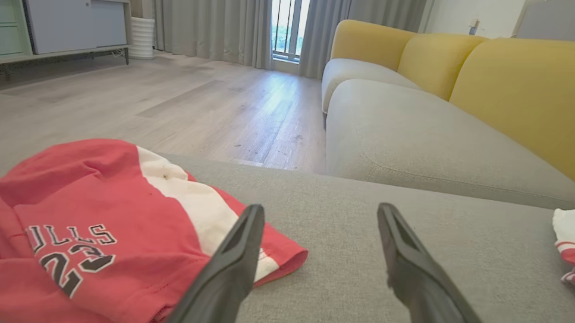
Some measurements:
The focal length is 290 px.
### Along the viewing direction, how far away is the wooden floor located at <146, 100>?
Roughly 183.4 centimeters.

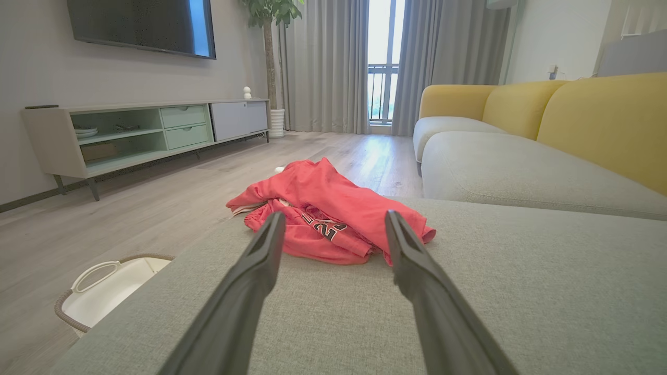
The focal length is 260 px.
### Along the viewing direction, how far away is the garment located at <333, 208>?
Roughly 30.8 centimeters.

